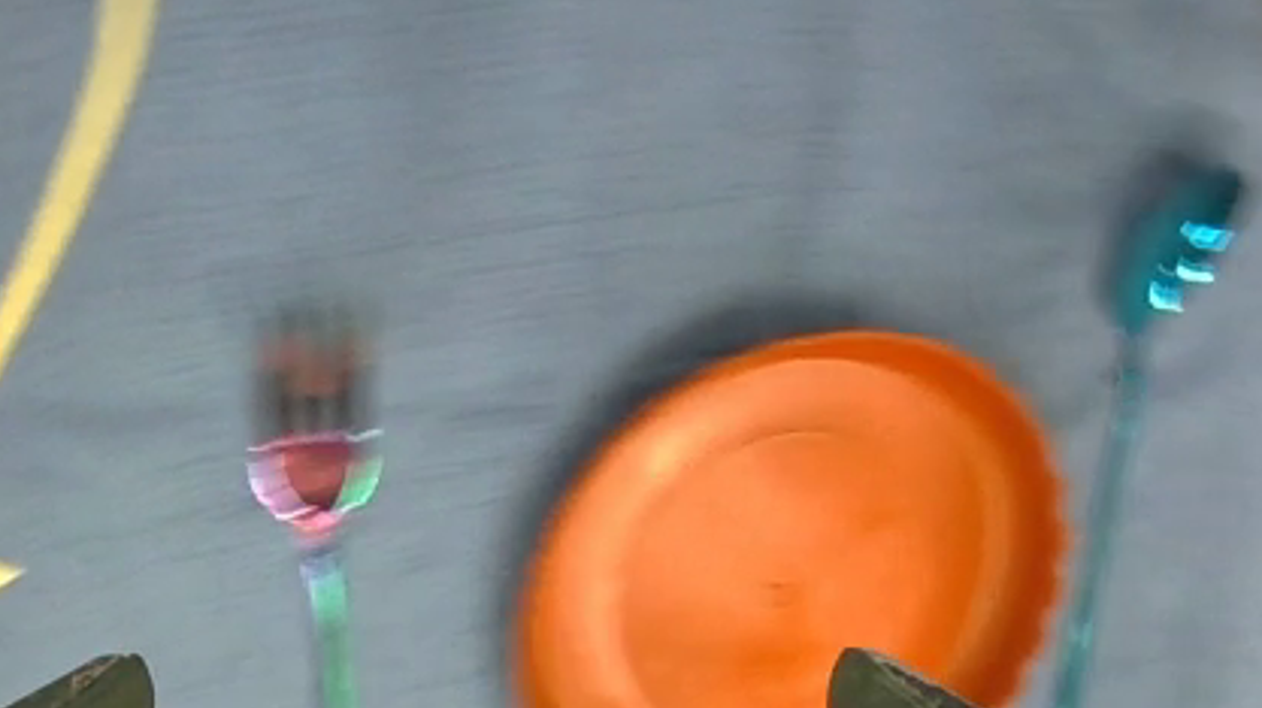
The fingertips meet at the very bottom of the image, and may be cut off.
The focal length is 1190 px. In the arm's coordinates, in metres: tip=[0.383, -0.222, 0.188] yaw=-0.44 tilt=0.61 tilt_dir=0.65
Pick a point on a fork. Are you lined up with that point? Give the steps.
Fork: at (331, 673)
Where the gripper would land if lowered vertically: (294, 397)
Error right in the picture ≈ 0.006 m
Error up in the picture ≈ -0.080 m
Picture right, in the arm's axes = (cos(yaw), sin(yaw)) = (cos(-0.44), sin(-0.44)) = (0.905, -0.426)
Picture up, in the arm's axes = (-sin(yaw), cos(yaw)) = (0.426, 0.905)
Move = error right × picture right + error up × picture up = 0.006 × (0.905, -0.426) + (-0.080) × (0.426, 0.905) = (-0.029, -0.075) m
Goal = tip + move = (0.383, -0.222) + (-0.029, -0.075) = (0.354, -0.297) m
Distance to move = √((-0.029)² + (-0.075)²) = 0.080 m
Lined up (within 0.02 m)? 0.080 ≥ 0.02, so no
